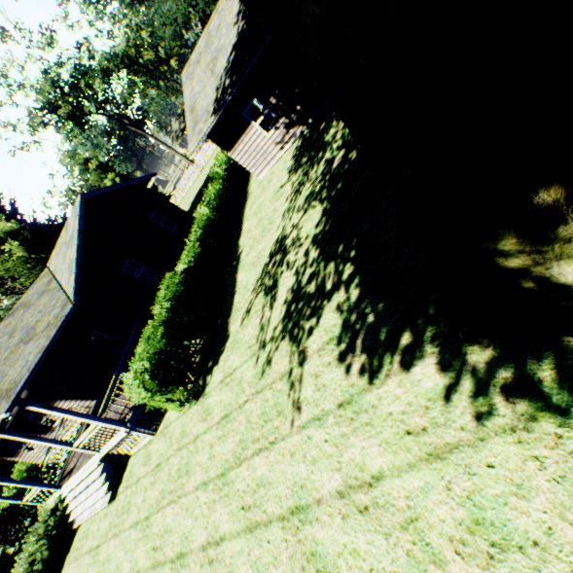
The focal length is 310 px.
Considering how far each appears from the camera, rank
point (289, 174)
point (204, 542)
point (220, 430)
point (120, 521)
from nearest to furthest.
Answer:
point (204, 542) → point (220, 430) → point (120, 521) → point (289, 174)

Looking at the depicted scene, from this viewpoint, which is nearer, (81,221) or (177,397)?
(177,397)

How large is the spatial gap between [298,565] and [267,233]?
10146 millimetres

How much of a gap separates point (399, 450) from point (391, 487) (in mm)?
475

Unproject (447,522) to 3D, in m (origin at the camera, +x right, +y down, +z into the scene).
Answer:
(1.84, 2.70, 3.44)

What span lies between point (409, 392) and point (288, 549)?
10.5ft

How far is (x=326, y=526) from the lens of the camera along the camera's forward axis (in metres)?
4.59

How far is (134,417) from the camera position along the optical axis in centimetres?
1157

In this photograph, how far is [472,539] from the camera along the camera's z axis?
3211mm

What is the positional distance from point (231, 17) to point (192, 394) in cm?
1614

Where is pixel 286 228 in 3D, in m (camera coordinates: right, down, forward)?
(0.02, -2.09, 11.23)

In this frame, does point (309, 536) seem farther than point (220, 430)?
No

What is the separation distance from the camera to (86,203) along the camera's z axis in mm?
16449

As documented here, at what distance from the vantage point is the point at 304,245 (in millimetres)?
9501

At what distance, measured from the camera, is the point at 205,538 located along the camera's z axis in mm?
6642

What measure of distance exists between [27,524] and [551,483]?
3348cm

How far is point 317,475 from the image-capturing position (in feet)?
16.9

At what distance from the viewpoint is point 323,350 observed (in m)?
6.52

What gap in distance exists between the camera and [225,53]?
14.0 m

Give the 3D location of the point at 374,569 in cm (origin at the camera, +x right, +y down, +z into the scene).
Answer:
(110, 356, 381)

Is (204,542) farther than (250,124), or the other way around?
(250,124)

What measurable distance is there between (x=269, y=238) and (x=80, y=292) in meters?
8.29

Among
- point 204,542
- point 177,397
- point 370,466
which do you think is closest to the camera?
point 370,466
